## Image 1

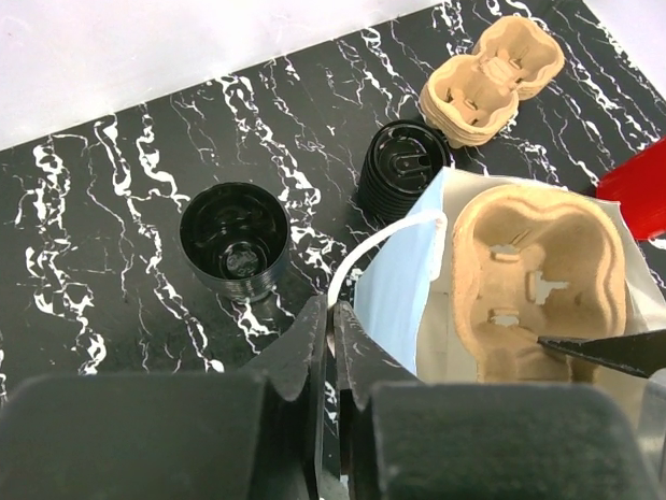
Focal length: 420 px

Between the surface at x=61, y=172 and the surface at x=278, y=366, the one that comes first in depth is the surface at x=278, y=366.
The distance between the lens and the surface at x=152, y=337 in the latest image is 441 mm.
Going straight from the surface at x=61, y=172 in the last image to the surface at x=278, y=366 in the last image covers 514 mm.
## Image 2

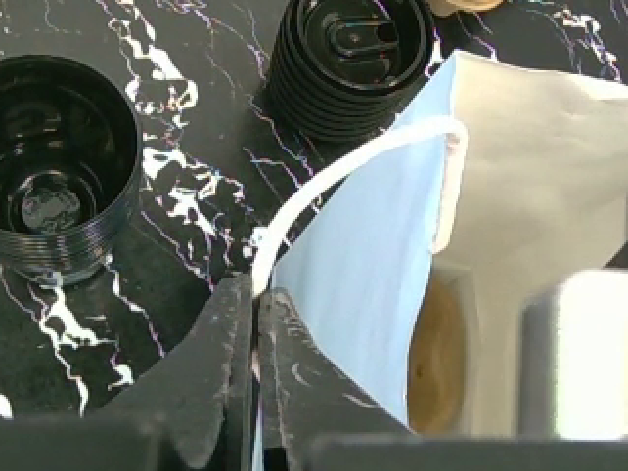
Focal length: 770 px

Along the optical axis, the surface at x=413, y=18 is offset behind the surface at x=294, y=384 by 363 mm.
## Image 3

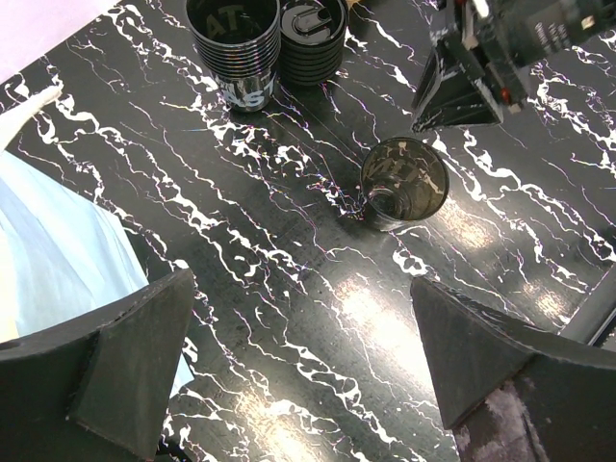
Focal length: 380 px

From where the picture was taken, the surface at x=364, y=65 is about 503 mm away.
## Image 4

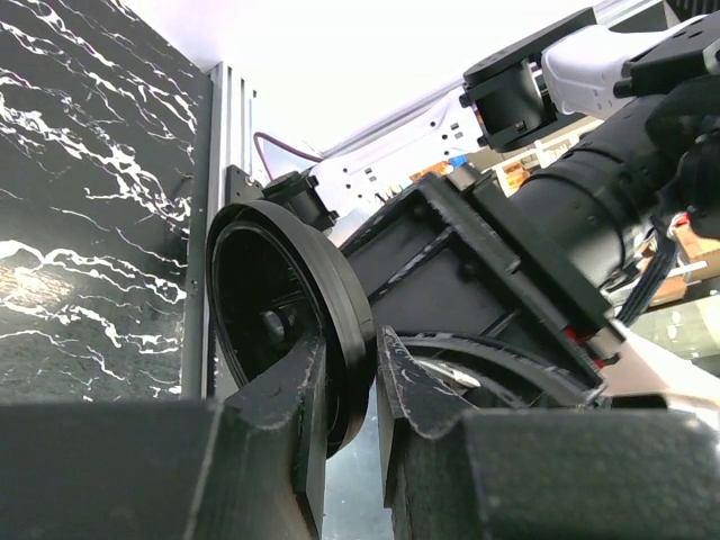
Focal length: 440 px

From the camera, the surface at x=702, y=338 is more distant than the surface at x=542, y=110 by 2815 mm.
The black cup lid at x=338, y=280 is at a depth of 124 mm.
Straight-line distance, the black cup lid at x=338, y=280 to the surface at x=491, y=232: 75 mm.
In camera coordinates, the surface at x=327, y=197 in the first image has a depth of 518 mm.
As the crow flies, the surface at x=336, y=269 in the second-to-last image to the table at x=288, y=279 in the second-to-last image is 57 mm.
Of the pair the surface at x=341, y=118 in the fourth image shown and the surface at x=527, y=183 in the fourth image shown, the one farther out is the surface at x=341, y=118 in the fourth image shown.
